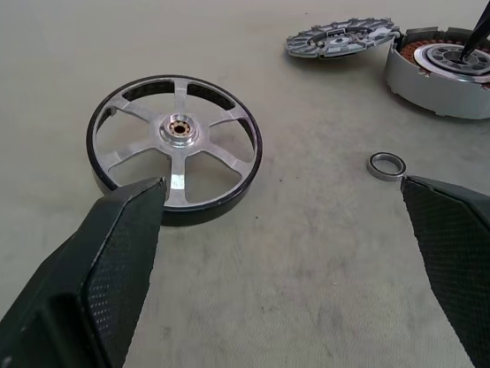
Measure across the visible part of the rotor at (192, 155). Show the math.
Actual size ≈ 7.7 cm
Edges: (99, 105), (249, 186)
Size in pixels = √((249 − 99)² + (186 − 105)²) = 170 px
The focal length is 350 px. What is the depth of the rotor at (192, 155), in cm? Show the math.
Depth = focal length × actual size / size in pixels = 350 × 7.7 / 170 = 15.9 cm
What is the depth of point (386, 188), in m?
0.172
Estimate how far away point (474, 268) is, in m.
0.069
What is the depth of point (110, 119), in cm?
19.1
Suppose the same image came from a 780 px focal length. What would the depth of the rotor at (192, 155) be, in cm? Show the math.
Depth = focal length × actual size / size in pixels = 780 × 7.7 / 170 = 35.3 cm
